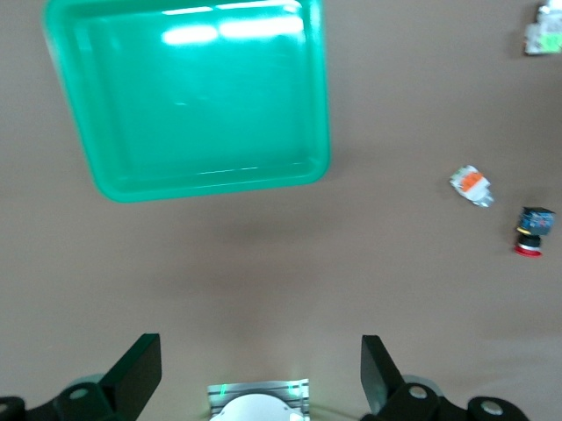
Question: Give me the depth of the spot at pixel <354, 156>. Answer in m.
Answer: About 0.503 metres.

Question: distance camera the spot at pixel <343, 241>
Answer in m.
Answer: The depth is 0.552 metres.

Question: How far into the scene is the spot at pixel <76, 22>, counting from the camera? Answer in m.
Answer: About 0.423 metres from the camera.

Question: What is the depth value of the spot at pixel <536, 53>? Answer in m.
Answer: That's 0.460 metres.

Question: distance camera the spot at pixel <102, 186>
Answer in m.
Answer: It's about 0.481 metres away.

Question: How far off is the spot at pixel <243, 206> from whoever took this picture? Answer in m.
Answer: It's roughly 0.525 metres from the lens.

Question: What's the z-distance of the spot at pixel <479, 61> from the camera? Answer in m.
Answer: The depth is 0.461 metres.

Question: Find the distance between the spot at pixel <354, 156> and the spot at pixel <102, 186>. Answer in m.
Answer: The distance is about 0.366 metres.

